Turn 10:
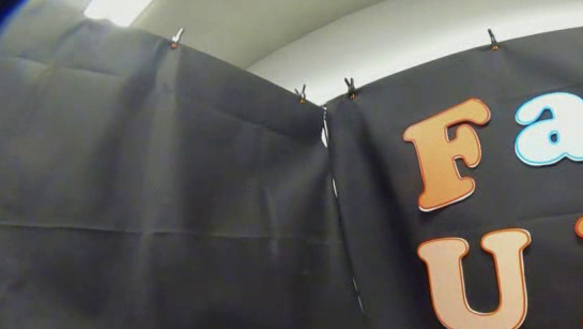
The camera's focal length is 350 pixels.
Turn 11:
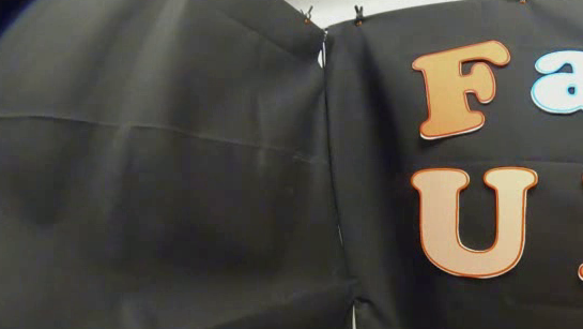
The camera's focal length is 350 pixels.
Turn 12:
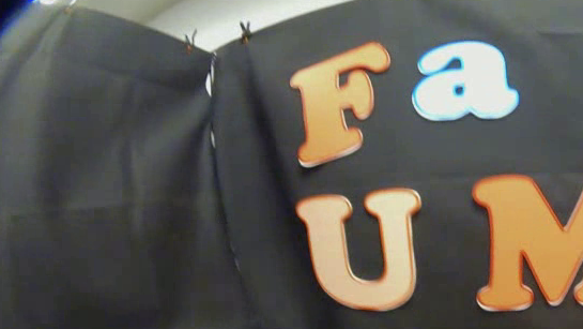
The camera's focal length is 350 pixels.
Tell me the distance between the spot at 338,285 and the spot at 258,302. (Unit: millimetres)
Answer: 278 mm
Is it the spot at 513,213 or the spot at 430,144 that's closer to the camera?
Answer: the spot at 513,213
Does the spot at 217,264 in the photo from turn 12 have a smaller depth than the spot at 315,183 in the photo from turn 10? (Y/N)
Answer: Y
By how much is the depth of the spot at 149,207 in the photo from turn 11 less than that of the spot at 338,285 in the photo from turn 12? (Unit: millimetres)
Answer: 223 mm
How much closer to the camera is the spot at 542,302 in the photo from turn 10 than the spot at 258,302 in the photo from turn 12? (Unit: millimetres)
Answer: 372 mm
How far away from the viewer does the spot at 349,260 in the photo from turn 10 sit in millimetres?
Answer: 1031 mm
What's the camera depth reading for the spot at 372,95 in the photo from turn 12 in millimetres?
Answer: 806 mm
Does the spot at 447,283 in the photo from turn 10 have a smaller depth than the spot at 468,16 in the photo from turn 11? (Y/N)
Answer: Y
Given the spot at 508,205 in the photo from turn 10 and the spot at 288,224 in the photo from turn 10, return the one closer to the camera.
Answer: the spot at 508,205 in the photo from turn 10
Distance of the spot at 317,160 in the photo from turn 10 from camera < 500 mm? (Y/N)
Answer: N
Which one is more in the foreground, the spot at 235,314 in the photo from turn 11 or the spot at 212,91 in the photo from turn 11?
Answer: the spot at 235,314 in the photo from turn 11
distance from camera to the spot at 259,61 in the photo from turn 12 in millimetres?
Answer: 1062 mm
